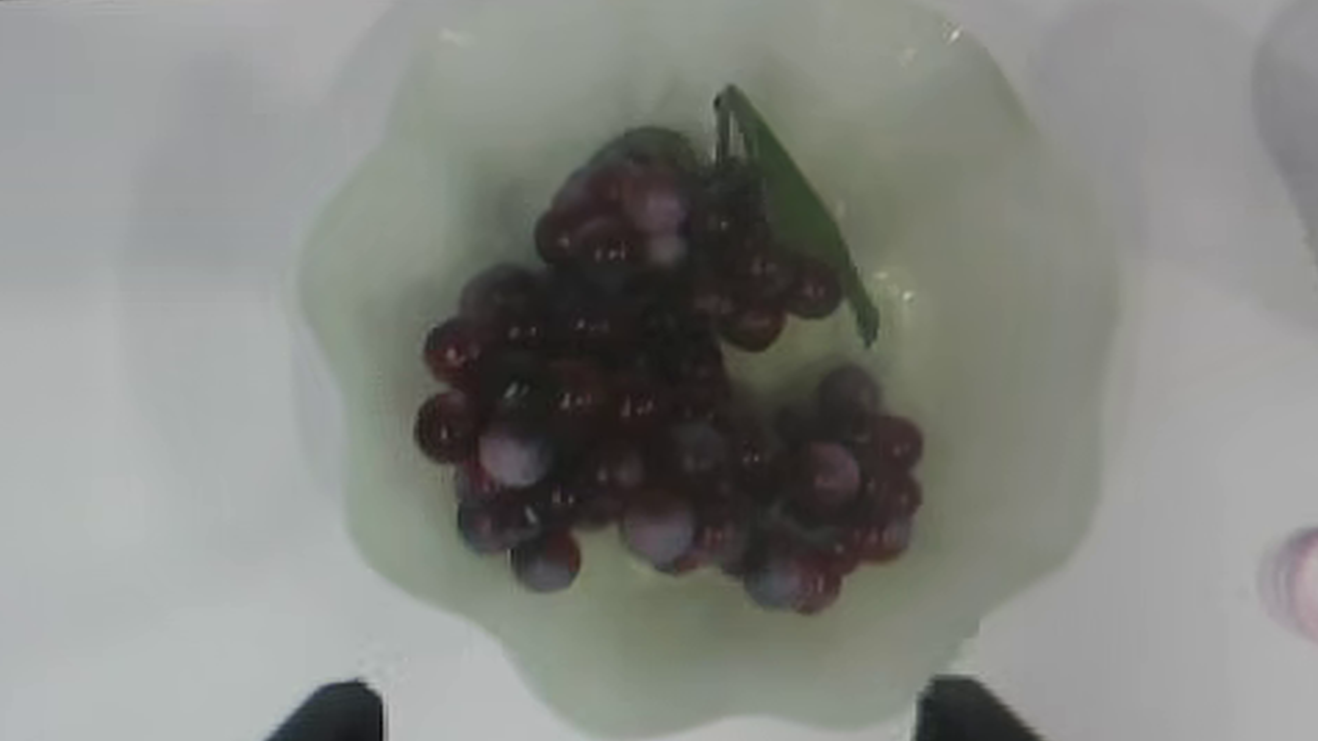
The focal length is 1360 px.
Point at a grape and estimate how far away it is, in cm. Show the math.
Location: (448, 426)
Endpoints: (446, 392), (446, 462)
Size in the image = 462 − 392 = 70 px
Real size ≈ 1.7 cm
Distance = focal length × real size / size in the image = 1360 × 1.7 / 70 = 33.0 cm
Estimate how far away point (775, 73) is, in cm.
39.7
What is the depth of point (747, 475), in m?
0.346
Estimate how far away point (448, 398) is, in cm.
33.4
